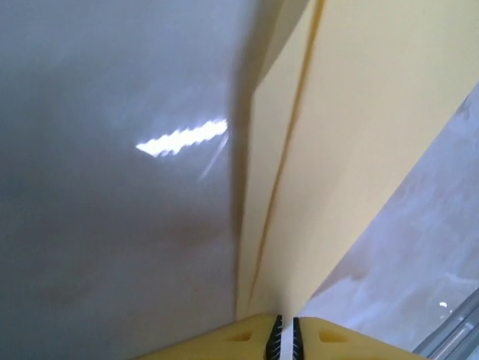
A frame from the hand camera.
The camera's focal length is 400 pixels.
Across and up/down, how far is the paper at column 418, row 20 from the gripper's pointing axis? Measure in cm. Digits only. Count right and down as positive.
(2.8, -6.8)
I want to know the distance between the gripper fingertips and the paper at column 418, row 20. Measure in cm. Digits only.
7.7
